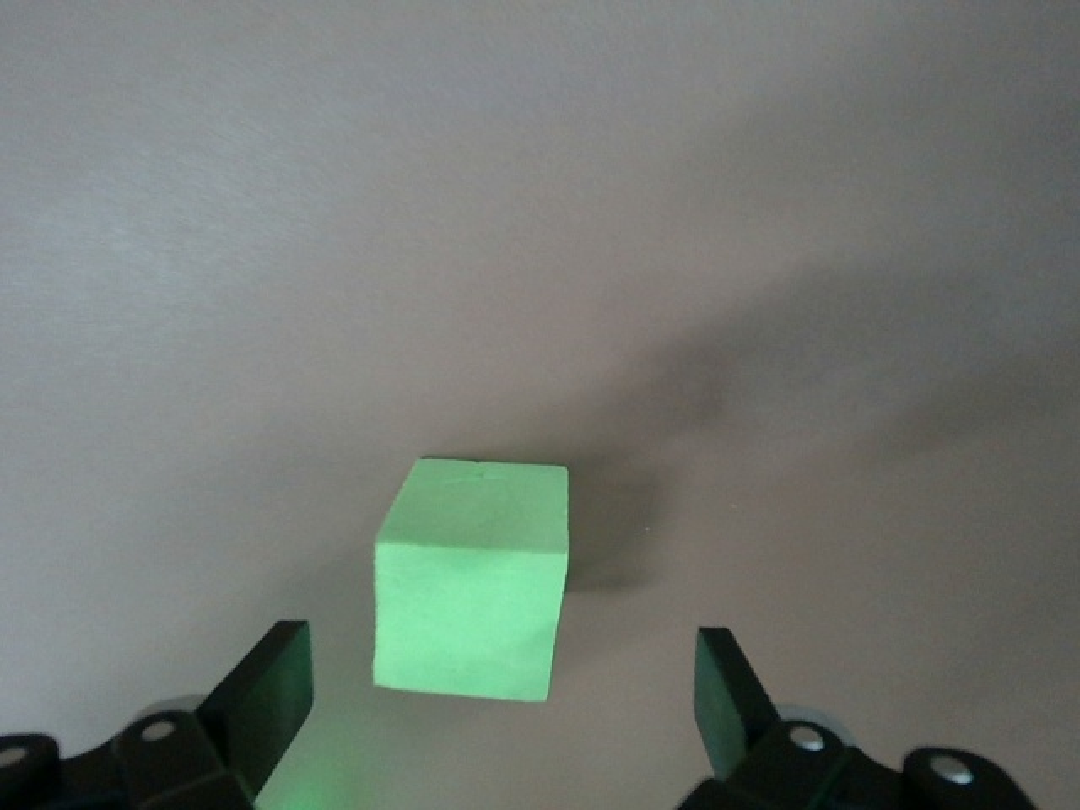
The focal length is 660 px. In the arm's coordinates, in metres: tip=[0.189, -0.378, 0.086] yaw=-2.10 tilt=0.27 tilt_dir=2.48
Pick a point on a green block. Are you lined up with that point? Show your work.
Green block: pixel (475, 535)
Where the gripper would land: (514, 582)
Gap right in the picture ≈ -0.012 m
Gap up in the picture ≈ 0.011 m
Picture right, in the arm's axes = (cos(yaw), sin(yaw)) = (cos(-2.10), sin(-2.10)) = (-0.505, -0.863)
Picture up, in the arm's axes = (-sin(yaw), cos(yaw)) = (0.863, -0.505)
Move = gap right * picture right + gap up * picture up = -0.012 * (-0.505, -0.863) + 0.011 * (0.863, -0.505) = (0.016, 0.005) m
Target = tip + move = (0.189, -0.378) + (0.016, 0.005) = (0.205, -0.373) m
Distance to move = sqrt(0.016^2 + 0.005^2) = 0.017 m
Lined up (within 0.02 m)? 0.017 < 0.02, so yes
